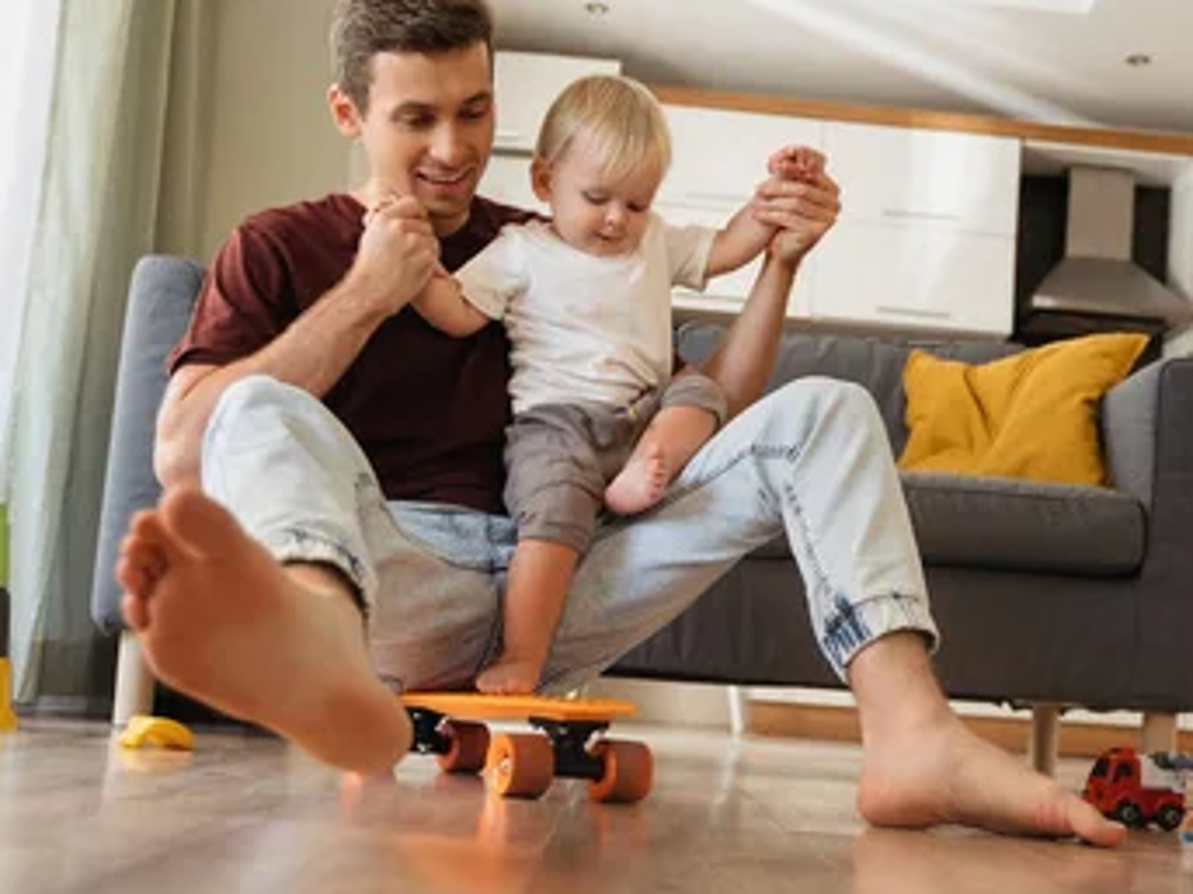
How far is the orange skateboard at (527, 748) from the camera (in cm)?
156.1
